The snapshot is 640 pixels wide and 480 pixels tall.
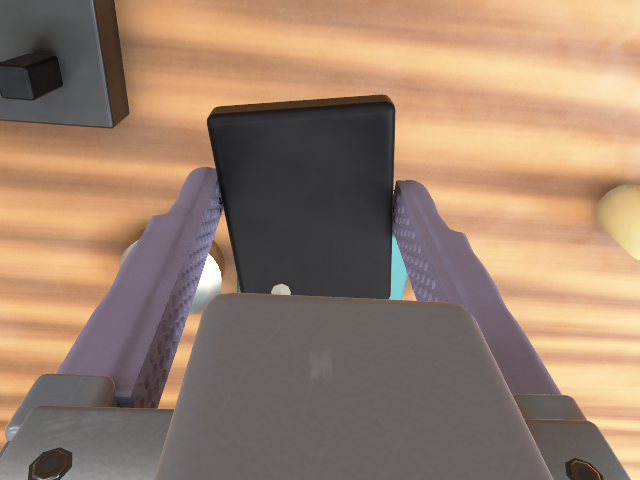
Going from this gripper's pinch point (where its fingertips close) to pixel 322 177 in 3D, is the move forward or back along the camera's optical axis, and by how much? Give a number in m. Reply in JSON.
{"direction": "back", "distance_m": 0.019}

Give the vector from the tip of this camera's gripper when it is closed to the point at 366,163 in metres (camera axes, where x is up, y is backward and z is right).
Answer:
(0.008, 0.021, 0.020)

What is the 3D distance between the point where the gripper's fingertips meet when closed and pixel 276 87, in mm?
130

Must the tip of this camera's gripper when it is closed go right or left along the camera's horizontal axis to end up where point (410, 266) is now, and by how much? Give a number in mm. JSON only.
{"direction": "right", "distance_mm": 33}

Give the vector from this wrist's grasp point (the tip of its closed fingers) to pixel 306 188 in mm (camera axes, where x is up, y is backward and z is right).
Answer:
(0, 17, 0)

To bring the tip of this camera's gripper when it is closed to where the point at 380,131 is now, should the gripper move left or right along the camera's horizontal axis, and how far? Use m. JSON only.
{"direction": "right", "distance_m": 0.023}

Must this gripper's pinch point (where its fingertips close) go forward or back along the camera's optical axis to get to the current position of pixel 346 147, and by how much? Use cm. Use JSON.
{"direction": "back", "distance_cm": 2.4}

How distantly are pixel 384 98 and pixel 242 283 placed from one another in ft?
0.279

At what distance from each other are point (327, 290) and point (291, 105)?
0.072 m

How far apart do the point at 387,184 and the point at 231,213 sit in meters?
0.055

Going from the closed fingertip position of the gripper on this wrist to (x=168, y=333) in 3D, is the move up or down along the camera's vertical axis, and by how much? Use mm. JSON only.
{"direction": "down", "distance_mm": 38}

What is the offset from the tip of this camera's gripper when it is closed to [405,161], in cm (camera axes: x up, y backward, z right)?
(3.5, -13.1, 6.2)

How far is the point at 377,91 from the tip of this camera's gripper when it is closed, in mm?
136

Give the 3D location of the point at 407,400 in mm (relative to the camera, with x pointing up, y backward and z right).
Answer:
(-14, -39, 8)

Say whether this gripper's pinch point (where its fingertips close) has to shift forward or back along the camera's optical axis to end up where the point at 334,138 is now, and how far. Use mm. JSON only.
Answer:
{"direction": "back", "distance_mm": 25}

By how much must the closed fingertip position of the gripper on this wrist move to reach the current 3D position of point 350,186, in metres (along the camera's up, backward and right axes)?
(0.001, 0.016, 0.015)

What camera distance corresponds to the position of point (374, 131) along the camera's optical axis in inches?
5.57

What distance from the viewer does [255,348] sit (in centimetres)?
4.3

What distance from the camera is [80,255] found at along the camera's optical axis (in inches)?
12.94

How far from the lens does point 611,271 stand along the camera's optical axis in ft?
1.157
